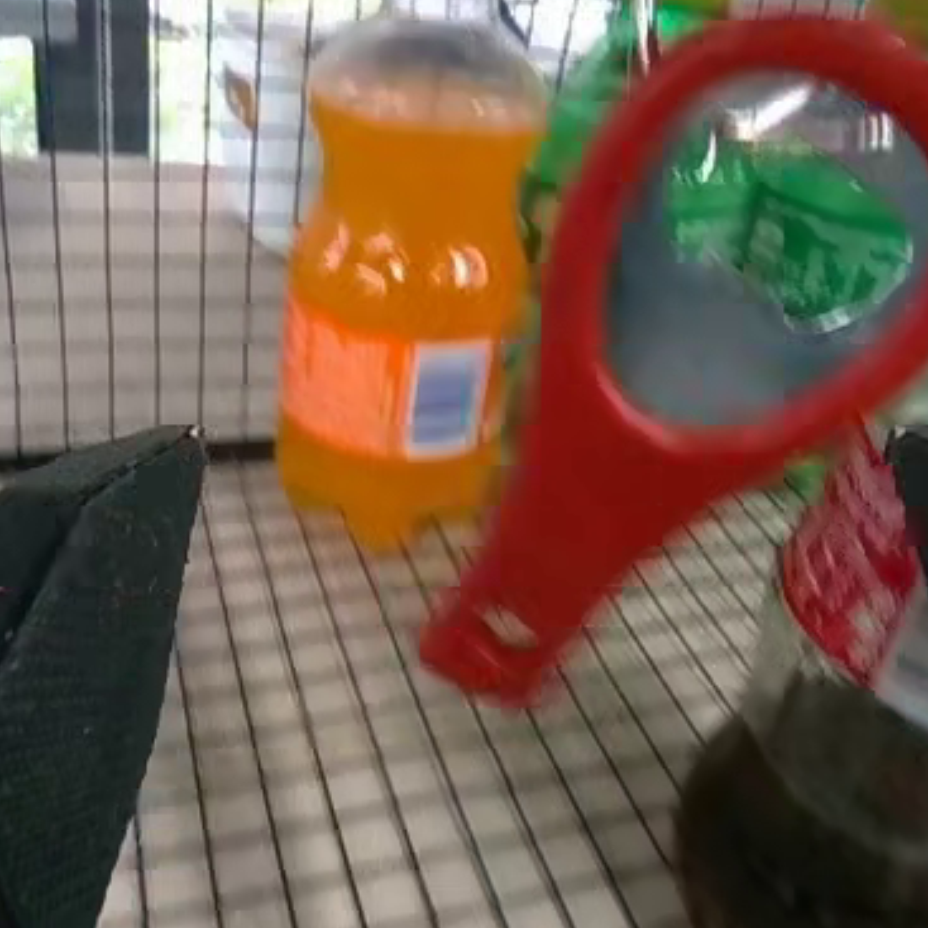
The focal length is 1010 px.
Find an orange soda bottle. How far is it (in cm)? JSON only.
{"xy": [405, 284], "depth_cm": 24.9}
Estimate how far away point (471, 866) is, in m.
0.203
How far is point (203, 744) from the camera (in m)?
0.216
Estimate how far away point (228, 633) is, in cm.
24.5
